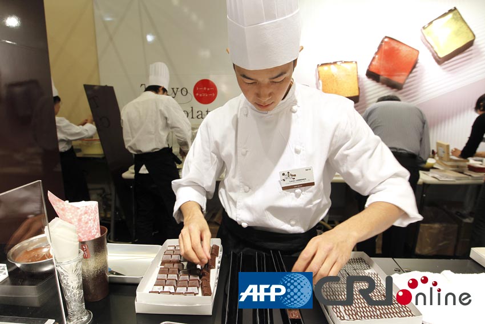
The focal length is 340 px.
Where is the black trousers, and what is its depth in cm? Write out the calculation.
Location: (392, 232)
Edge pixels: (382, 256), (409, 156)
Span in pixels = sqrt((409 - 382)**2 + (256 - 156)**2) = 104 px
Actual span ~ 68.8 cm
Distance = focal length * actual span / span in pixels = 340 * 68.8 / 104 = 224.9 cm
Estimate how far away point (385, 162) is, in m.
0.904
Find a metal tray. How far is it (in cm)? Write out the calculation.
Location: (130, 261)
Edge pixels: (108, 272), (161, 247)
Span in pixels = sqrt((161 - 108)**2 + (272 - 247)**2) = 59 px
Actual span ~ 16.2 cm
Distance = focal length * actual span / span in pixels = 340 * 16.2 / 59 = 93.4 cm
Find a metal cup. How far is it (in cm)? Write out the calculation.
Location: (95, 267)
Edge pixels: (94, 301), (100, 226)
Span in pixels = sqrt((100 - 94)**2 + (301 - 226)**2) = 75 px
Actual span ~ 16.7 cm
Distance = focal length * actual span / span in pixels = 340 * 16.7 / 75 = 75.7 cm
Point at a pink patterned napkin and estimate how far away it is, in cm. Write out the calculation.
Location: (79, 216)
Edge pixels: (47, 192), (100, 232)
Span in pixels = sqrt((100 - 47)**2 + (232 - 192)**2) = 66 px
Actual span ~ 14.2 cm
Distance = focal length * actual span / span in pixels = 340 * 14.2 / 66 = 73.2 cm
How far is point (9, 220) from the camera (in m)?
0.649
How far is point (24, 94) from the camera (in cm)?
147.2
